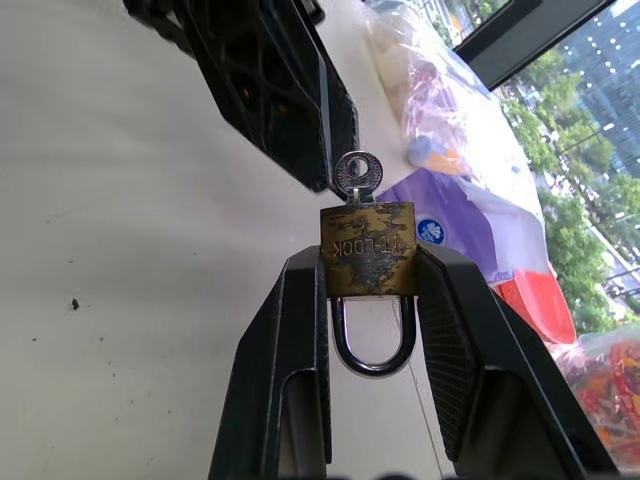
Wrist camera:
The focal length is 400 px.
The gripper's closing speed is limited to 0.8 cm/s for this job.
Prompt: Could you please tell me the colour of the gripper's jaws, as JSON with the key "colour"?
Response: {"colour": "black"}

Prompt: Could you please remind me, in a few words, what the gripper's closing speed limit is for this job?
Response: 0.8 cm/s

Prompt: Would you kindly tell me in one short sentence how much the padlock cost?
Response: I'm sorry, but I can't tell the padlock's price from the photo.

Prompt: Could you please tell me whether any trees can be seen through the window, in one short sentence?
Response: Yes, green trees can be seen through the window.

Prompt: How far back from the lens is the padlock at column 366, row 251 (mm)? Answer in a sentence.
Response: The padlock at column 366, row 251 lies at roughly 94 millimetres from the camera.

